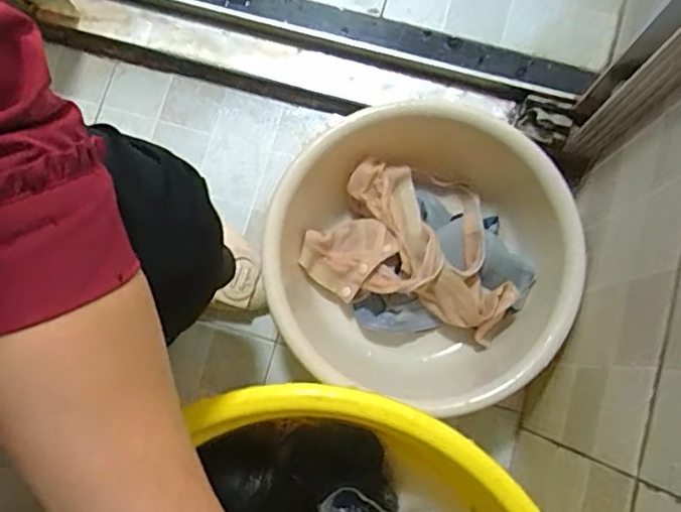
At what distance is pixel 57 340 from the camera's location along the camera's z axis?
219 millimetres

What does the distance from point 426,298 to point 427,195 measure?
4.84 inches

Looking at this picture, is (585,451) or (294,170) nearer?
(585,451)

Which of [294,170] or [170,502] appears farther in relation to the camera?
[294,170]

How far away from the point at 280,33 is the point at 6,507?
66.2 cm

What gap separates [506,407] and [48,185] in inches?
23.49

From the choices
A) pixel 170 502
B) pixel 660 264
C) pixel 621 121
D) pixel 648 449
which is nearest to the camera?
pixel 170 502

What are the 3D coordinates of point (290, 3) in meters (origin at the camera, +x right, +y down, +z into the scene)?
(-0.062, -0.316, 0.744)

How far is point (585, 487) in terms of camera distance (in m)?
0.478

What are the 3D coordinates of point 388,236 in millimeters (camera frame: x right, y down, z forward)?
(54, -22, 672)

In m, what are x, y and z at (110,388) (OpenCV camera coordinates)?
(-0.087, 0.050, 0.225)

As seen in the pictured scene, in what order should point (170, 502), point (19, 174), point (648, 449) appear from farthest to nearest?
point (648, 449), point (170, 502), point (19, 174)

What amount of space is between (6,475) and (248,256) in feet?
1.331

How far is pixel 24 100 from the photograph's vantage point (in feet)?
0.689

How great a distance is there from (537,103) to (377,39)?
204 millimetres

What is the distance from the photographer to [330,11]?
743 millimetres

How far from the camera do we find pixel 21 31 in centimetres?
21.5

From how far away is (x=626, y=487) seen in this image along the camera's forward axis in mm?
417

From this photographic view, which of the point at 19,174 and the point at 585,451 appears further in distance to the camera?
the point at 585,451

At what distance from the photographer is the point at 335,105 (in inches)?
28.97

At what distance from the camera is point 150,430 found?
23.3 centimetres

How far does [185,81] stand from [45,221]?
1.977 ft

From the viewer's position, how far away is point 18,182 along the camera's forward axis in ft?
0.674
